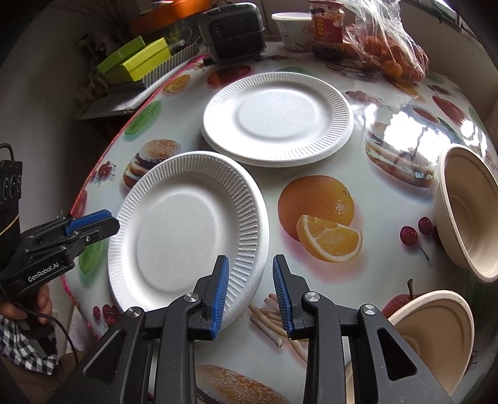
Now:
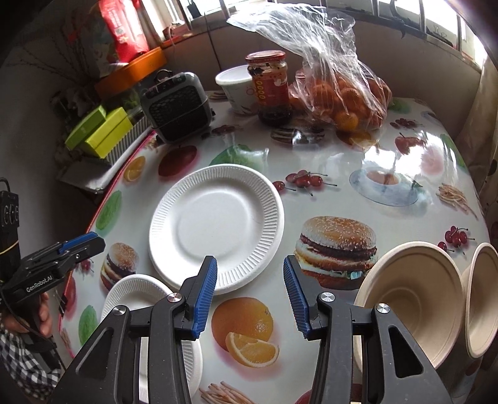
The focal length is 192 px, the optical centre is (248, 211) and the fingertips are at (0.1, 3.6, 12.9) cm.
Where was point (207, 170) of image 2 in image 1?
[270, 74]
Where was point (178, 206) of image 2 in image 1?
[238, 98]
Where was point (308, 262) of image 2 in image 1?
[378, 153]
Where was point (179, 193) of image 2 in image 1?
[239, 88]
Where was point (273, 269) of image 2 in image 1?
[347, 153]
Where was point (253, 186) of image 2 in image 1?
[320, 89]
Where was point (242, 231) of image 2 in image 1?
[311, 120]
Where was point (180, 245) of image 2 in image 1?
[240, 125]
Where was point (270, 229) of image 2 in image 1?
[341, 121]
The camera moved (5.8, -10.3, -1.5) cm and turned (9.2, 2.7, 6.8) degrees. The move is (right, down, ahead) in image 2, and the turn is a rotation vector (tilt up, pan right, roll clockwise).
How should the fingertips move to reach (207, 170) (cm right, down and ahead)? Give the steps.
In image 1: (270, 74)
Lens distortion: too large to triangulate
Depth ≈ 27.0 cm
Right of the camera ≈ -6.0 cm
Down from the camera ≈ -5.9 cm
From the fingertips = (right, down, depth) − fingertips = (-6.0, -5.9, 27.0) − (0.1, 3.6, 12.9) = (-6.1, -9.5, 14.1) cm
Would closing now pinch that exact spot? no
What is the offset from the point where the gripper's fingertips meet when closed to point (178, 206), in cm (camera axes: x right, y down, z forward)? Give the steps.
In image 1: (238, 98)
Lens distortion: too large to triangulate
Depth ≈ 25.7 cm
Right of the camera ≈ -9.9 cm
Down from the camera ≈ -0.6 cm
From the fingertips = (right, down, depth) − fingertips = (-9.9, -0.6, 25.7) − (0.1, 3.6, 12.9) = (-10.0, -4.2, 12.8) cm
Would closing now pinch that exact spot? no
